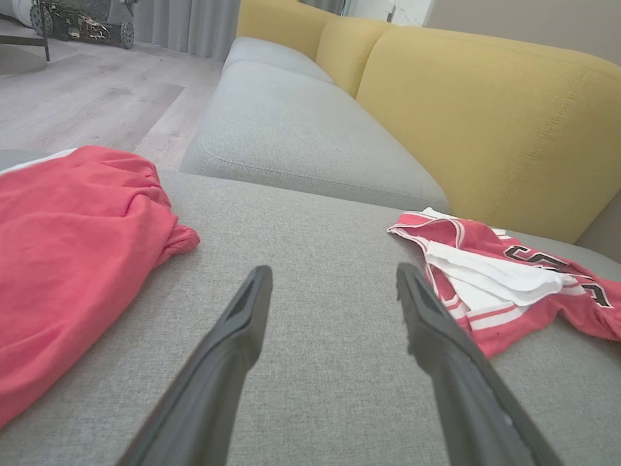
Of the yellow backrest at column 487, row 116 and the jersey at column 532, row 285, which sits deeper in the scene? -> yellow backrest
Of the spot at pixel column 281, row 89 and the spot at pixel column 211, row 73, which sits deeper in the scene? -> spot at pixel column 211, row 73
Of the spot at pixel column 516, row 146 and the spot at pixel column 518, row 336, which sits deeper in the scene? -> spot at pixel column 516, row 146
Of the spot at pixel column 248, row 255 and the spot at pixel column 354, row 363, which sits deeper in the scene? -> spot at pixel column 248, row 255
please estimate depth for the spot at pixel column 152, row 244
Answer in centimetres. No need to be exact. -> 22
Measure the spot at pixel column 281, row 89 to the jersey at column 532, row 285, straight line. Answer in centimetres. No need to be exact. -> 92
